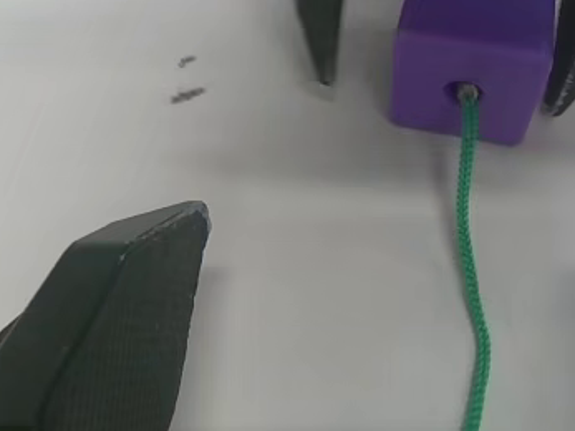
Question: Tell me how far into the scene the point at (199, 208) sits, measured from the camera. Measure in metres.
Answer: 0.10

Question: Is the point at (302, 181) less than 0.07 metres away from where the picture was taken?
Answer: no

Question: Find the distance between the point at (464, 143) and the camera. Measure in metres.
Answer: 0.13

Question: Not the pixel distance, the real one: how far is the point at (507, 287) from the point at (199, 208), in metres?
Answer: 0.06

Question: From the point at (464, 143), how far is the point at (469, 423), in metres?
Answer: 0.05

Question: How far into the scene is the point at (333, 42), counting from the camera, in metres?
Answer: 0.12

